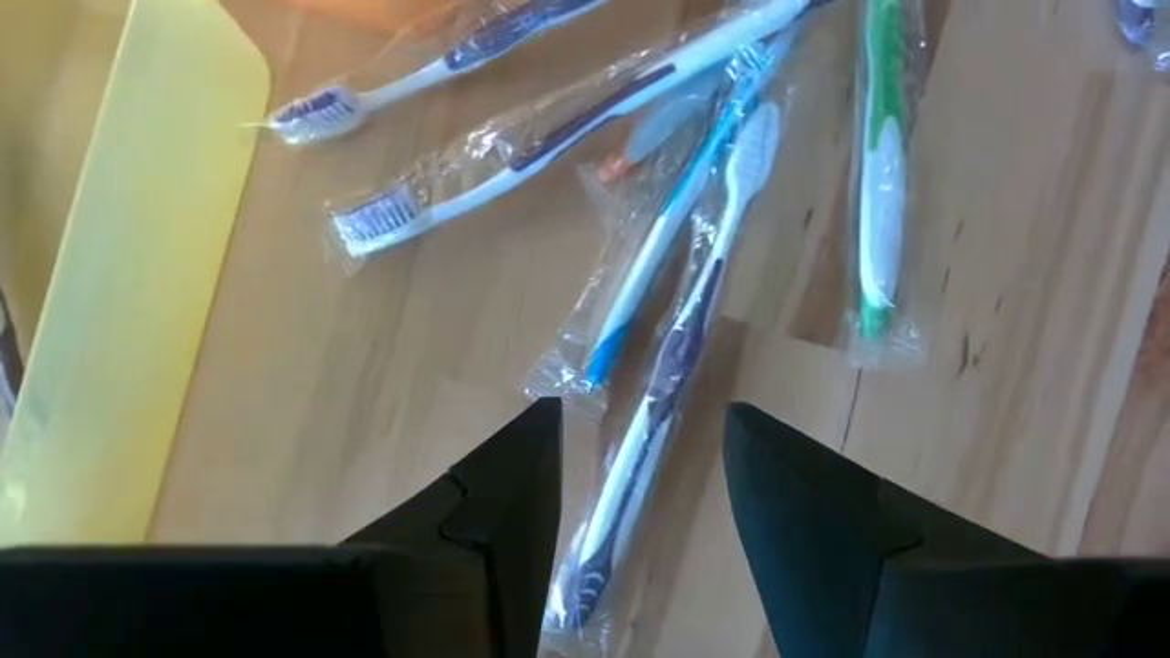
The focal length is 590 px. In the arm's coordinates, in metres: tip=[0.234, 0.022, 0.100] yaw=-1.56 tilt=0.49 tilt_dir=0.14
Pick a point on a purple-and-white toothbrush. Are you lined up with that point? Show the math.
Purple-and-white toothbrush: at (633, 485)
Spot straight below the gripper: (638, 428)
Gap right in the image ≈ -0.002 m
Gap up in the image ≈ -0.018 m
Image right, in the arm's axes = (cos(yaw), sin(yaw)) = (cos(-1.56), sin(-1.56)) = (0.011, -1.000)
Image up, in the arm's axes = (-sin(yaw), cos(yaw)) = (1.000, 0.011)
Move = gap right * image right + gap up * image up = -0.002 * (0.011, -1.000) + (-0.018) * (1.000, 0.011) = (-0.018, 0.002) m
Target = tip + move = (0.234, 0.022) + (-0.018, 0.002) = (0.216, 0.024) m
Length of the move = sqrt((-0.018)^2 + 0.002^2) = 0.018 m
Lined up (within 0.02 m)? 0.018 < 0.02, so yes
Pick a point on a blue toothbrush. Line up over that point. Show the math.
Blue toothbrush: at (642, 273)
Spot straight below the gripper: (638, 428)
Gap right in the image ≈ 0.002 m
Gap up in the image ≈ 0.050 m
Image right, in the arm's axes = (cos(yaw), sin(yaw)) = (cos(-1.56), sin(-1.56)) = (0.011, -1.000)
Image up, in the arm's axes = (-sin(yaw), cos(yaw)) = (1.000, 0.011)
Move = gap right * image right + gap up * image up = 0.002 * (0.011, -1.000) + 0.050 * (1.000, 0.011) = (0.050, -0.001) m
Target = tip + move = (0.234, 0.022) + (0.050, -0.001) = (0.284, 0.021) m
Length of the move = sqrt(0.050^2 + (-0.001)^2) = 0.050 m
Lined up to begin with (within 0.02 m)? 0.050 >= 0.02, so no
